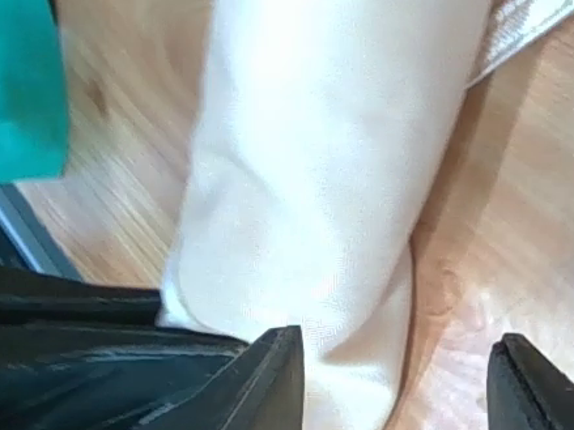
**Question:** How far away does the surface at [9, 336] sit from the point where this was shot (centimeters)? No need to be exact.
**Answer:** 21 cm.

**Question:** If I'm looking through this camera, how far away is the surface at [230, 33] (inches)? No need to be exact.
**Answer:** It's 7 in away.

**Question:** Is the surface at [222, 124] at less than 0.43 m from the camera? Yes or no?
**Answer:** Yes.

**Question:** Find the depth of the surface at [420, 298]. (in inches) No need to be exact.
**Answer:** I'd estimate 8 in.

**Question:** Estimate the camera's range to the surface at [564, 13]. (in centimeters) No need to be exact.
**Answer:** Somewhere near 14 cm.

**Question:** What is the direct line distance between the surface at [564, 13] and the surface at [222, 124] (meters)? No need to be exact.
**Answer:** Close to 0.08 m.

